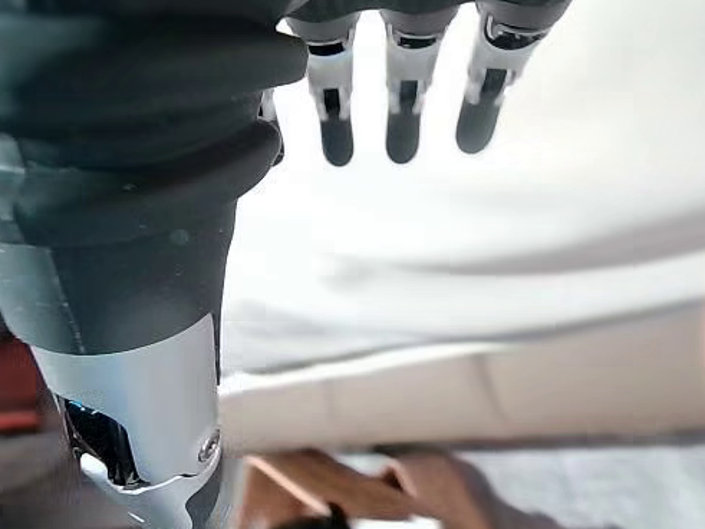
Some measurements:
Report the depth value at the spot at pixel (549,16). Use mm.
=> 111 mm
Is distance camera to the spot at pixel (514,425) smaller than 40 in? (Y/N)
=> Y
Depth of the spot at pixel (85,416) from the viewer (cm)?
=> 7.4 cm
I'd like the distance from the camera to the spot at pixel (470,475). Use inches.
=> 26.3 in
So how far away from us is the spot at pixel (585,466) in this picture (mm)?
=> 570 mm
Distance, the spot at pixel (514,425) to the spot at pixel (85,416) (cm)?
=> 42.8 cm
